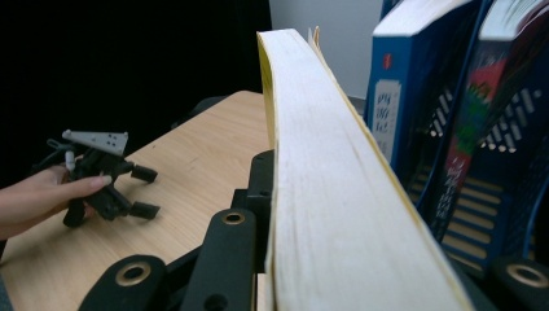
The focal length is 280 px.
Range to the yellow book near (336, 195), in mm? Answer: 70 mm
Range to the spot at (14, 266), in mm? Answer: 403 mm
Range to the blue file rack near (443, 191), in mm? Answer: 236 mm
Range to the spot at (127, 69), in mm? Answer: 1404 mm
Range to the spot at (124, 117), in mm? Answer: 1496 mm
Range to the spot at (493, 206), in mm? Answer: 357 mm
